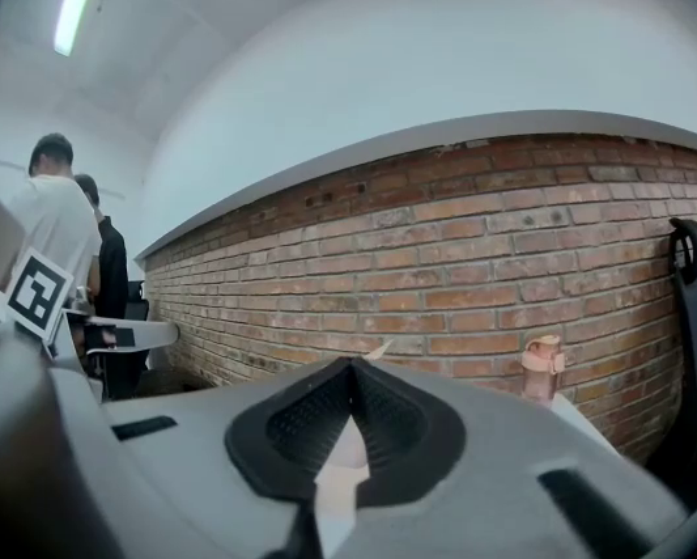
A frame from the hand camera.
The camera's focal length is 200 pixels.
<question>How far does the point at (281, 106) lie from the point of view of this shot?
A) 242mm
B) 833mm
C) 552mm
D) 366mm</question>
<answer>C</answer>
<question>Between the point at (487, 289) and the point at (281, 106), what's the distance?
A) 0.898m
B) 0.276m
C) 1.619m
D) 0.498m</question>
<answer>A</answer>
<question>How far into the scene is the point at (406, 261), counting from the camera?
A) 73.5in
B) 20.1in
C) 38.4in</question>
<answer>B</answer>
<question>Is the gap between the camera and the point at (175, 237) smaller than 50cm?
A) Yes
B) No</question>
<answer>B</answer>
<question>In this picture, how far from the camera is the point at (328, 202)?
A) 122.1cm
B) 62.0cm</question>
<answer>B</answer>
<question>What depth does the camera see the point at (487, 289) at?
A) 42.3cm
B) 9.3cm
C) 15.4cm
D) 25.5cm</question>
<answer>A</answer>
